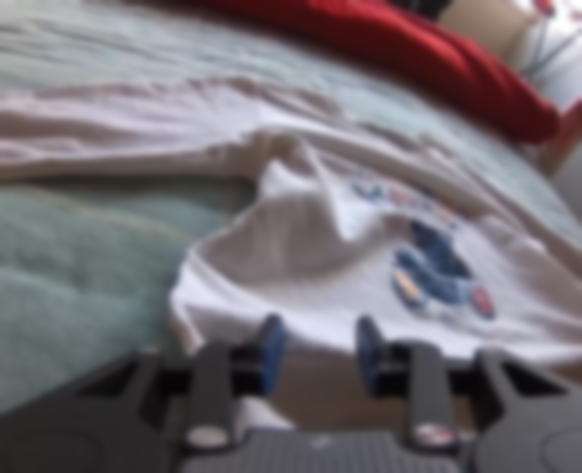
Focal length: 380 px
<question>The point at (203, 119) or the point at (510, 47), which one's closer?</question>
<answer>The point at (203, 119)</answer>
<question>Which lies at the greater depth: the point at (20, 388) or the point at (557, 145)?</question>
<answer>The point at (557, 145)</answer>
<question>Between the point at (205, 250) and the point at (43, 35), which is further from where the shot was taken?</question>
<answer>The point at (43, 35)</answer>
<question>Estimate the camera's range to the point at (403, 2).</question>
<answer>Approx. 1.369 m</answer>
